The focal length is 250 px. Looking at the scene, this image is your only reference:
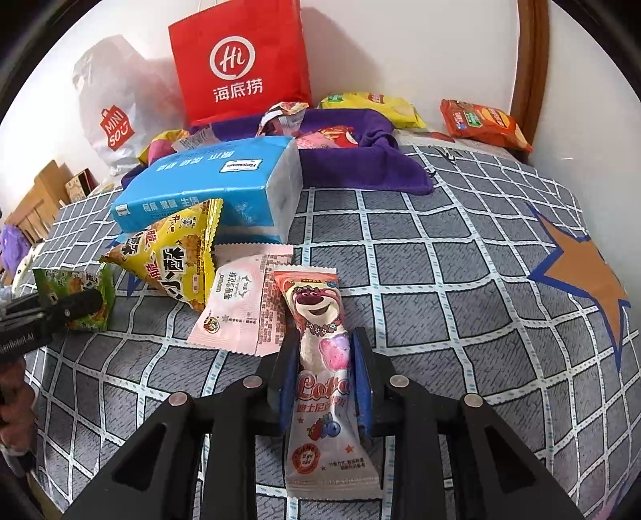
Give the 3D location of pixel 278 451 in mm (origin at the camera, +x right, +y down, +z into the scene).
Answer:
(-20, 78, 85)

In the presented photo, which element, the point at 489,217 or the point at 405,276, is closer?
the point at 405,276

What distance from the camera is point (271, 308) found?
0.419 ft

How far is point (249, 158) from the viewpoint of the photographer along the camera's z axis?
0.15 metres

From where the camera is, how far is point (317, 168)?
210mm

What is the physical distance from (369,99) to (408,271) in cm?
36.4

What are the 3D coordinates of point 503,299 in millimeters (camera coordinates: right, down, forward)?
(113, 18, 126)

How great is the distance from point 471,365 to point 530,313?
6.2cm

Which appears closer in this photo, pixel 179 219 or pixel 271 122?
pixel 179 219

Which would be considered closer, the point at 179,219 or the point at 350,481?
the point at 350,481

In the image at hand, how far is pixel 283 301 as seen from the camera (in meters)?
0.13

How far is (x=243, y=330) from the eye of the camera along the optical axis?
120 millimetres

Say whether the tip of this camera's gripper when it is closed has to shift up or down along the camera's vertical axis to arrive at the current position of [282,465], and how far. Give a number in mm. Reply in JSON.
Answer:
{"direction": "down", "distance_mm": 48}

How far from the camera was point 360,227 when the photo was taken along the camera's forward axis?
18.2 centimetres

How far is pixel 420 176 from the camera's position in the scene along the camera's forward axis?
208 millimetres

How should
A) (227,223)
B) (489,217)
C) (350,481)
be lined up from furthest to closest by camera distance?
(489,217), (227,223), (350,481)

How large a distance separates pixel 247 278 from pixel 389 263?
89 millimetres

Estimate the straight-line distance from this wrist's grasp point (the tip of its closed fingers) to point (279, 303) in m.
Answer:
0.03

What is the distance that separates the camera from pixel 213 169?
0.478 ft

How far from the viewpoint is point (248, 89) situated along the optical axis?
1.030 ft

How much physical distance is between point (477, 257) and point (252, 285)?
15.1 centimetres

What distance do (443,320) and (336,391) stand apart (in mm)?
75

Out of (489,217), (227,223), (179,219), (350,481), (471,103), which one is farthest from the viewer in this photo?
(471,103)

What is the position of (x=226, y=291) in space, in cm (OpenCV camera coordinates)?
(-5.5, 1.1, 13.0)

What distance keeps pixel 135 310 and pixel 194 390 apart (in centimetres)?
9.2

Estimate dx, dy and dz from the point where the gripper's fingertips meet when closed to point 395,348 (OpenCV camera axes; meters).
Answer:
(0.035, 0.003, -0.010)

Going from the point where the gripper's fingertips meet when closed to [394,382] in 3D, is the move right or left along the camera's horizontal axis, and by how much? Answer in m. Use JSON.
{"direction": "right", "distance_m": 0.022}
